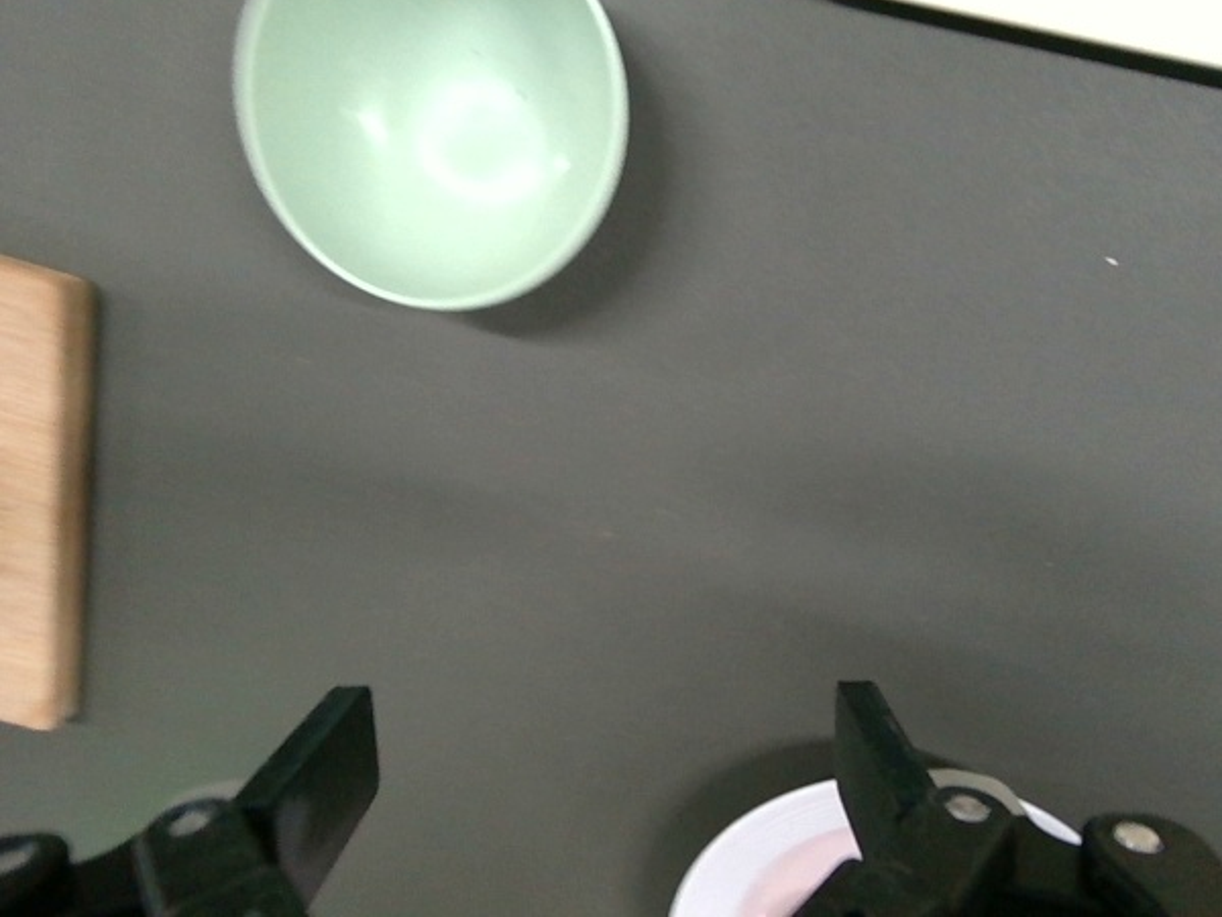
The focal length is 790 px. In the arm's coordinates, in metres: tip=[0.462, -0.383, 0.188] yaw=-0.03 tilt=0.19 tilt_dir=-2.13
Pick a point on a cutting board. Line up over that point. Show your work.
Cutting board: at (47, 306)
Going straight down, the gripper lands at: (675, 469)
Error right in the picture ≈ -0.273 m
Error up in the picture ≈ 0.076 m
Picture right, in the arm's axes = (cos(yaw), sin(yaw)) = (cos(-0.03), sin(-0.03)) = (1.000, -0.030)
Picture up, in the arm's axes = (-sin(yaw), cos(yaw)) = (0.030, 1.000)
Move = error right × picture right + error up × picture up = -0.273 × (1.000, -0.030) + 0.076 × (0.030, 1.000) = (-0.271, 0.084) m
New position = tip + move = (0.462, -0.383) + (-0.271, 0.084) = (0.191, -0.299) m
Length of the move = √((-0.271)² + 0.084²) = 0.284 m
Lined up before the move (within 0.02 m)? 0.284 ≥ 0.02, so no
